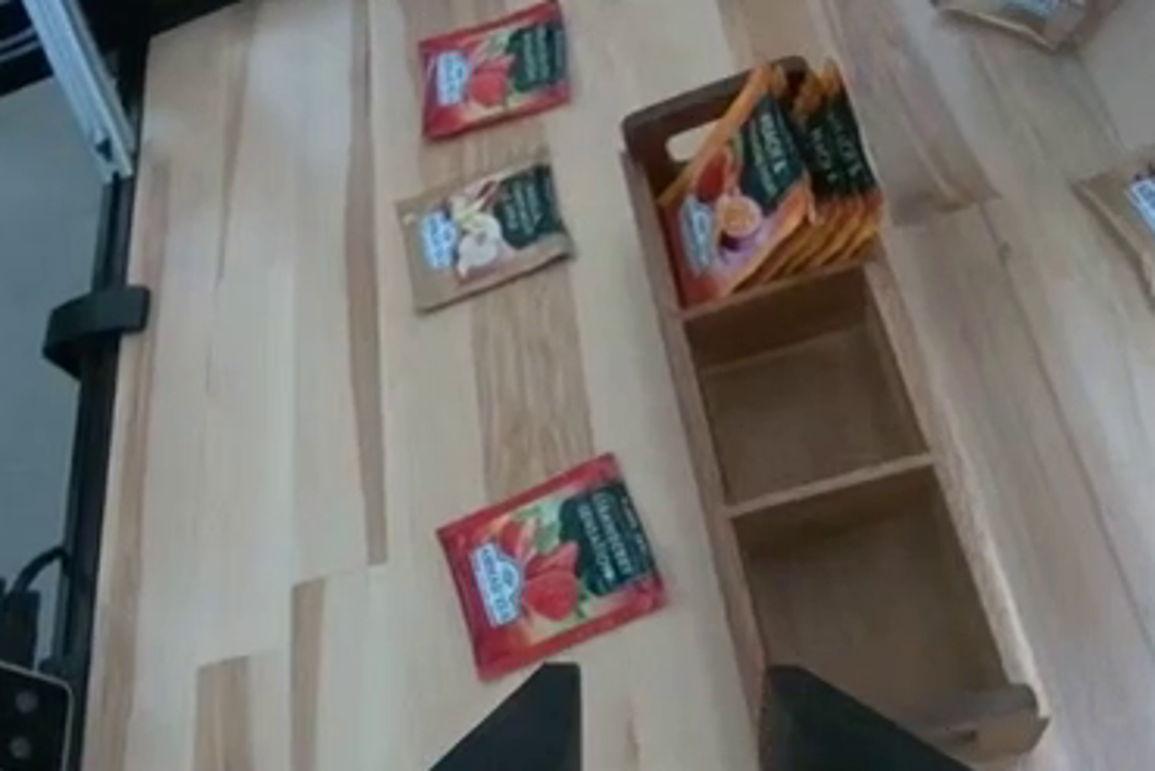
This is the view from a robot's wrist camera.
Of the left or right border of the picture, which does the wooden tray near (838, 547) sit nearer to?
right
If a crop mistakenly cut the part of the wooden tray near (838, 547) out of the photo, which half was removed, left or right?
right
